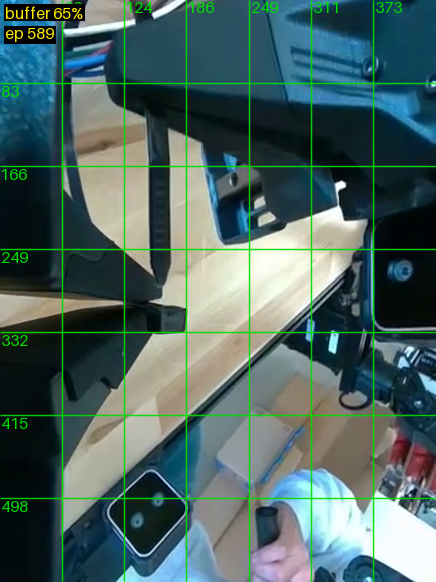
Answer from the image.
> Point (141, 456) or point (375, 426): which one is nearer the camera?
point (141, 456)
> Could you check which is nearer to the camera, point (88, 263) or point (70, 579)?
point (88, 263)
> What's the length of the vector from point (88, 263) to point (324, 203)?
3.6 in
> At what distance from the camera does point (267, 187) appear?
5.5 in
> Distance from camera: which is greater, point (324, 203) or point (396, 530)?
point (396, 530)
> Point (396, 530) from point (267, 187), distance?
129.3 in
